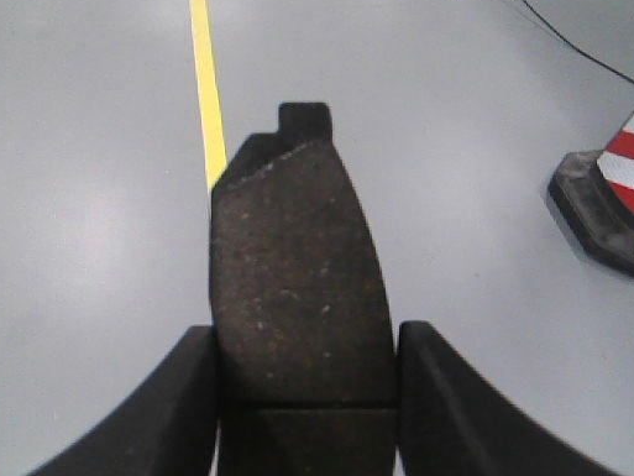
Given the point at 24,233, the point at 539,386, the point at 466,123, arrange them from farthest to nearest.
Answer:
the point at 466,123 → the point at 24,233 → the point at 539,386

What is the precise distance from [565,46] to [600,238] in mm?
875

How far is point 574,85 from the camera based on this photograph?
1.85 metres

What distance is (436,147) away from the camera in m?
1.65

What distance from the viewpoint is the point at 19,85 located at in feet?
5.66

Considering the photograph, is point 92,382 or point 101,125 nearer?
point 92,382

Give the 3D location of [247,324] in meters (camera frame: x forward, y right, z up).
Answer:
(0.126, -0.014, -0.018)

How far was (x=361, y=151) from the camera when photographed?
1.62 meters

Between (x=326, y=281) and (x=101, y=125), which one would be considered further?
(x=101, y=125)

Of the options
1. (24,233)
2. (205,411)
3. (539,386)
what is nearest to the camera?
(205,411)

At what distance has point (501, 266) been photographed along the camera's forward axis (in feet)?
4.57

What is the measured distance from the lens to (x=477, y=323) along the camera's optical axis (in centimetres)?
129.3

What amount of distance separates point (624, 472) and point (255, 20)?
5.366 ft

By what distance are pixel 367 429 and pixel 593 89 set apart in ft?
6.43

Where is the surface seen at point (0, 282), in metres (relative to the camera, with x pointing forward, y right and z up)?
(1.299, -0.673, -0.094)

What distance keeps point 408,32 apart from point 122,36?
36.30 inches

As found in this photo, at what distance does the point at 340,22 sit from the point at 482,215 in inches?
35.93

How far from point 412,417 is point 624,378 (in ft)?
4.18

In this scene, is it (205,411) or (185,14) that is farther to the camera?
(185,14)

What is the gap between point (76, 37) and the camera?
188.5 cm

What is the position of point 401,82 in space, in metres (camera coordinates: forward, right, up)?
(1.825, 0.253, 0.470)

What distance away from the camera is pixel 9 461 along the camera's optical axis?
3.504 feet

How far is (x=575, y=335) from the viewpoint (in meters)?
1.28
